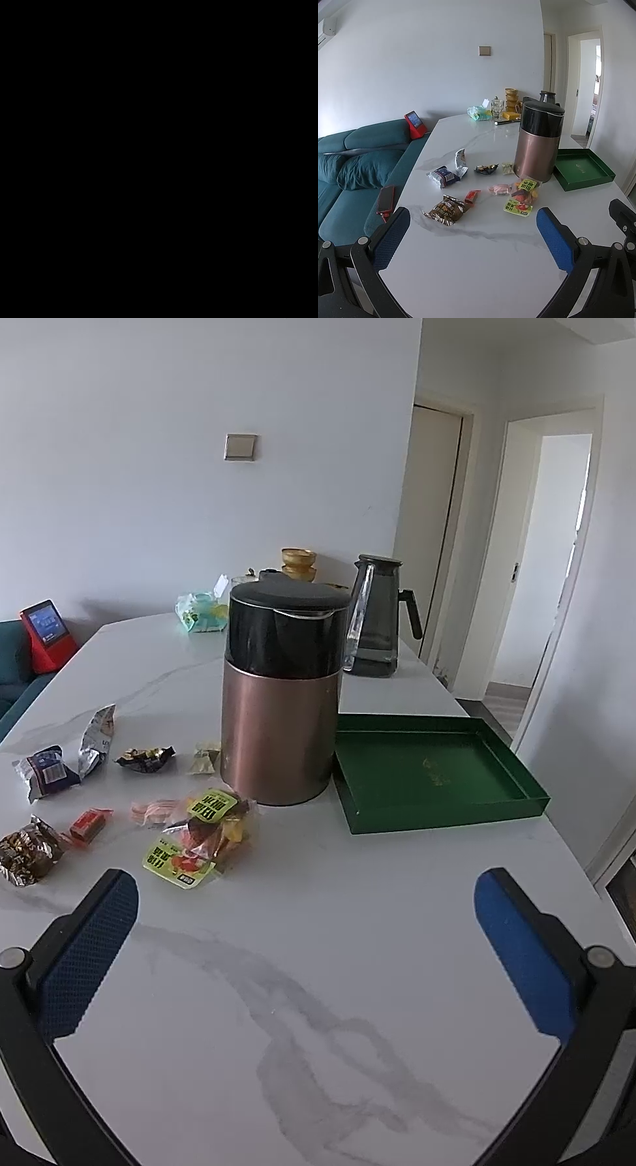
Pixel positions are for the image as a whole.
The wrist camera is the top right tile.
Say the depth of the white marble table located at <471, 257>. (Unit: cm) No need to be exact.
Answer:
approx. 27 centimetres
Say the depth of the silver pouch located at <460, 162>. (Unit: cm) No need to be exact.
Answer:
approx. 55 centimetres
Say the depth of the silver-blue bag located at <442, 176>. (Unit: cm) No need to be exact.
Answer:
approx. 45 centimetres
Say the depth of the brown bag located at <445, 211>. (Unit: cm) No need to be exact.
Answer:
approx. 35 centimetres
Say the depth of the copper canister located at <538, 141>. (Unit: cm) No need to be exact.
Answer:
approx. 40 centimetres
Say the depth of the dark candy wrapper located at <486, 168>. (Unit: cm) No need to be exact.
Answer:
approx. 49 centimetres
